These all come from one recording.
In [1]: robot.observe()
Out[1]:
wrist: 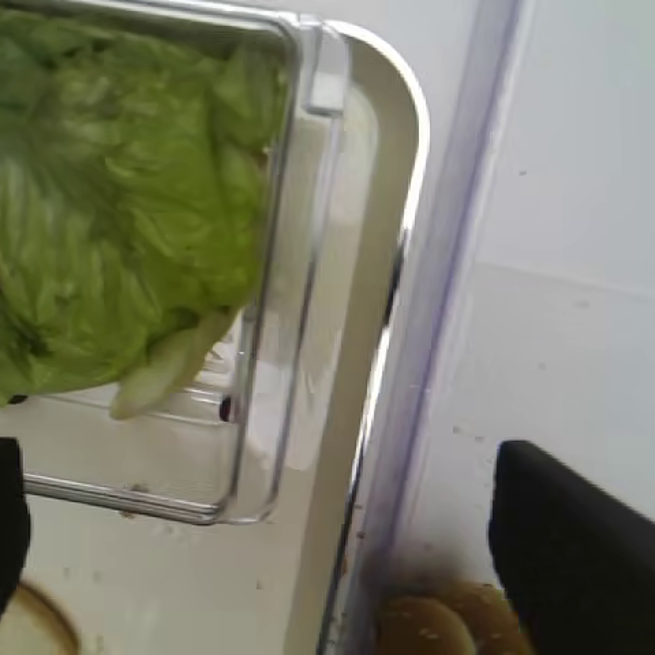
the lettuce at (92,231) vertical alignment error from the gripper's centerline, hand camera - 2.3 cm up.
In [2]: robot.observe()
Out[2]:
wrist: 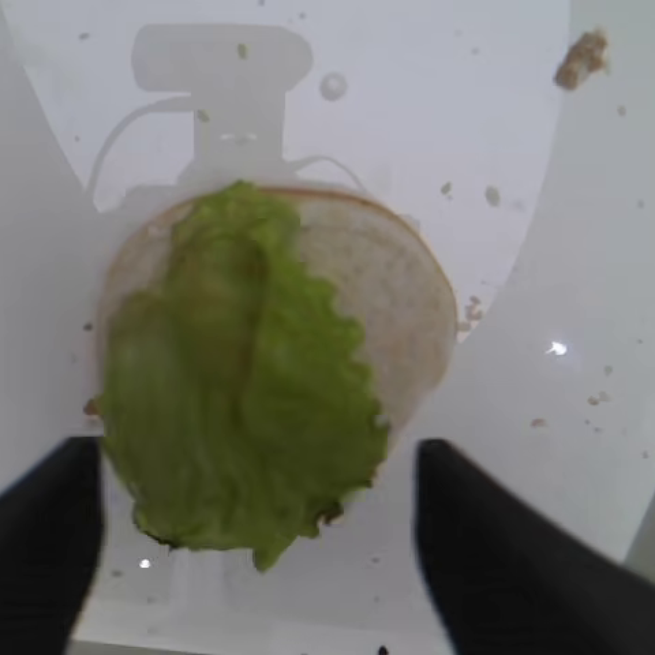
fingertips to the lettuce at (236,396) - 1.8 cm.
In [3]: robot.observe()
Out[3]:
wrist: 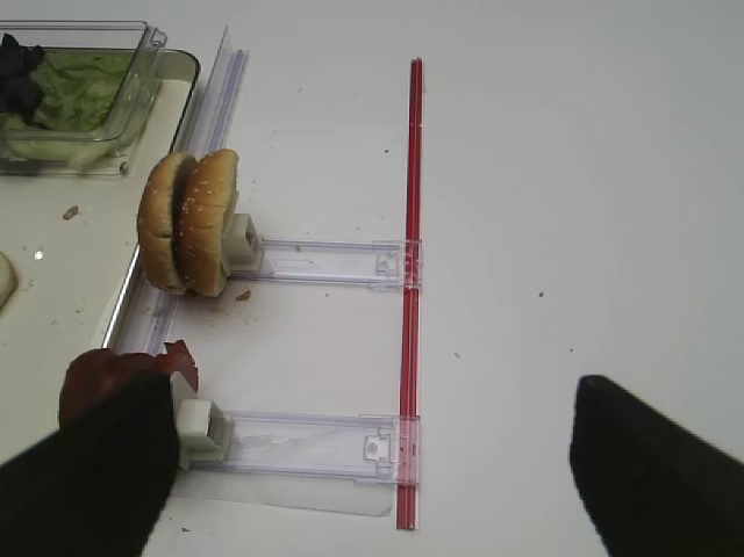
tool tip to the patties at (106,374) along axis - 14.9 cm.
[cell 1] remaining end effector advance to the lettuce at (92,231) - 9.1 cm.
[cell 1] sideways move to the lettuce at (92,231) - 4.8 cm left.
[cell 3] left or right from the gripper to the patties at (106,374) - Left.
